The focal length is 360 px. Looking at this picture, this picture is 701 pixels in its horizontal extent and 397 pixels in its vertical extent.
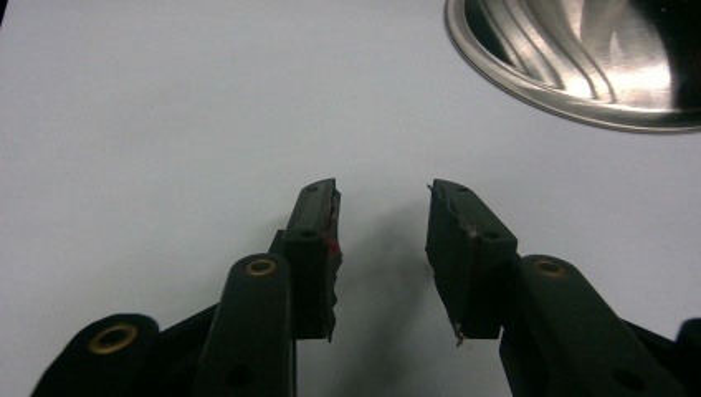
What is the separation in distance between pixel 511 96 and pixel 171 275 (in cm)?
14.7

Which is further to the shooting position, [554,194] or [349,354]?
[554,194]

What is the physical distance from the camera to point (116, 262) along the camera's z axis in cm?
11.9

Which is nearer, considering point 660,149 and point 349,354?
point 349,354

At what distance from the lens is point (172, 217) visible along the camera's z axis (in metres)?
0.127

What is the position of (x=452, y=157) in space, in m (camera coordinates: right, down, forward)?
(0.038, -0.015, 0.135)

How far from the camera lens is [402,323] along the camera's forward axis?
10.4 centimetres

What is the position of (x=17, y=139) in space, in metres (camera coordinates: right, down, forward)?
(-0.141, -0.025, 0.151)

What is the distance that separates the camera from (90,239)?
123 millimetres

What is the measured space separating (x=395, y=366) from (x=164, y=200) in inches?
3.86

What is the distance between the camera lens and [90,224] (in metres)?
0.127

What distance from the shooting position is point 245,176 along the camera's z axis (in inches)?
5.32

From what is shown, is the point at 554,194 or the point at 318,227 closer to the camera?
the point at 318,227

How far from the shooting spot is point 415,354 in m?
0.099

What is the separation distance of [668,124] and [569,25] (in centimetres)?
6.3

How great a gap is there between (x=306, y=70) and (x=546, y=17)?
0.384ft

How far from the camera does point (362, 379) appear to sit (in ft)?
0.317

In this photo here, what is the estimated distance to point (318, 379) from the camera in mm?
97

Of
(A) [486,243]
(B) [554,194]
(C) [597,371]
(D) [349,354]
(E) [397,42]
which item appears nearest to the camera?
(C) [597,371]

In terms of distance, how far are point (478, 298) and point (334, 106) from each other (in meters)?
0.109

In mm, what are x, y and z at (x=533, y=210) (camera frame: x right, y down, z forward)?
(62, 4, 121)

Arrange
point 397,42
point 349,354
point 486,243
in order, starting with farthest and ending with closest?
point 397,42
point 349,354
point 486,243

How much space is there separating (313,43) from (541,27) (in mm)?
108
